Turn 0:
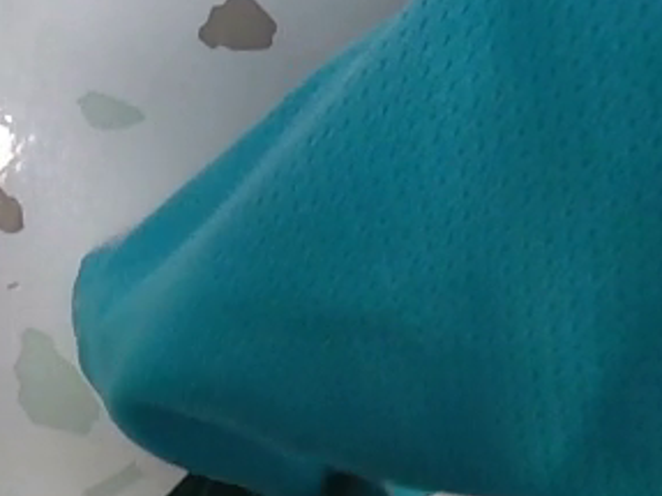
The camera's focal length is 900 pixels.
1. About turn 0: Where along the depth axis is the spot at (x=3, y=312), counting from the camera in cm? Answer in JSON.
{"answer_cm": 13.3}
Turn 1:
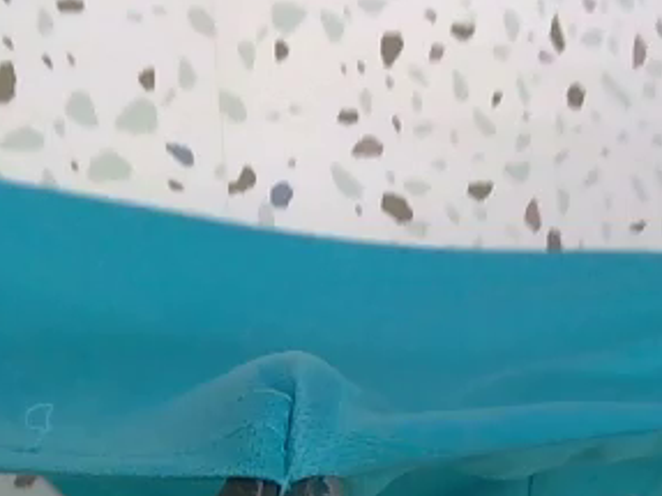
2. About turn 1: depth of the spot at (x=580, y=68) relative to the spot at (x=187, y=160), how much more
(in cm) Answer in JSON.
{"answer_cm": 15.2}
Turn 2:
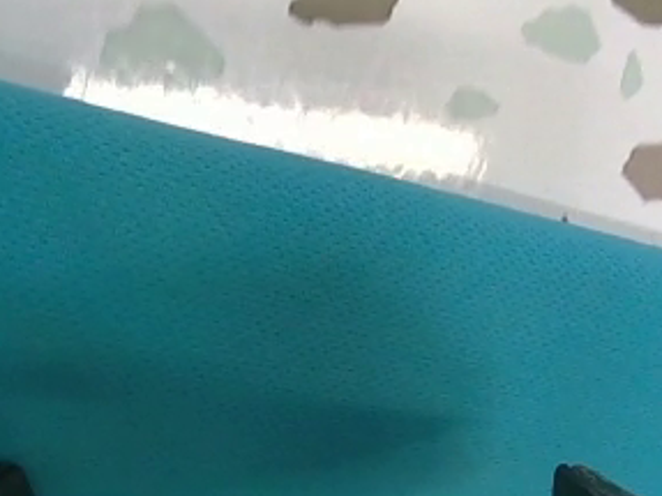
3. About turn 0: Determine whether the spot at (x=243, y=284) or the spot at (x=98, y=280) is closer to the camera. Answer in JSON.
{"answer": "spot at (x=243, y=284)"}
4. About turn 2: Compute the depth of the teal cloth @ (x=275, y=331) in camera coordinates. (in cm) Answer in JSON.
{"answer_cm": 15.1}
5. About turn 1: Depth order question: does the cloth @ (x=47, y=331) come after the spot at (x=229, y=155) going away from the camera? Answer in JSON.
{"answer": false}
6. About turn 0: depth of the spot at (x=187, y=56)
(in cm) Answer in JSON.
{"answer_cm": 12.6}
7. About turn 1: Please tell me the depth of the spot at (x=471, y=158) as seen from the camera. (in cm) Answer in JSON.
{"answer_cm": 55.1}
